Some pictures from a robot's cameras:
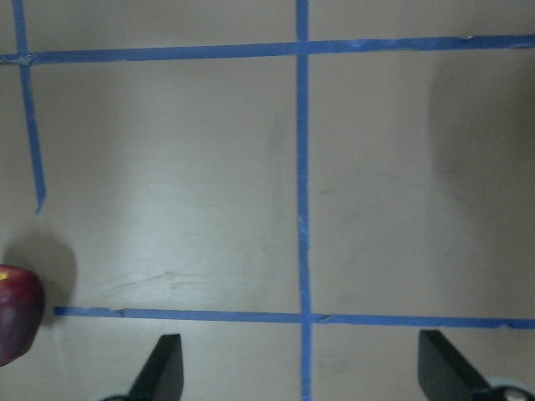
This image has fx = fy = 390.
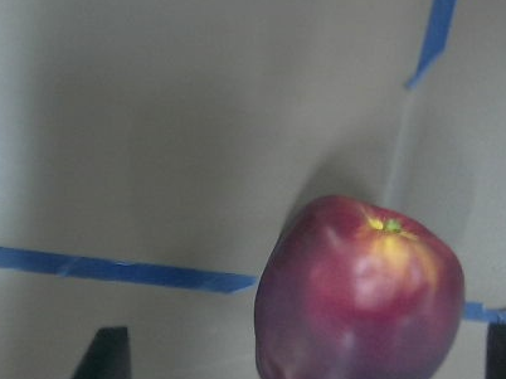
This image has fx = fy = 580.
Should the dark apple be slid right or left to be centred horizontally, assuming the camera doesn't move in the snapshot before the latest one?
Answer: Right
